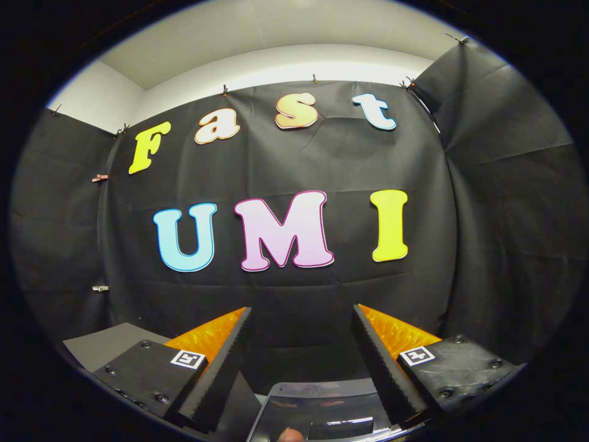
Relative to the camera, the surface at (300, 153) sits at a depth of 74 cm.
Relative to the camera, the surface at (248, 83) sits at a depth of 81 cm.
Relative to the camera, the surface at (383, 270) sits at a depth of 67 cm.
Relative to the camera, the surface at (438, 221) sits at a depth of 66 cm.
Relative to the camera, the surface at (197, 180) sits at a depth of 75 cm.
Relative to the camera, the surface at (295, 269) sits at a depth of 69 cm.
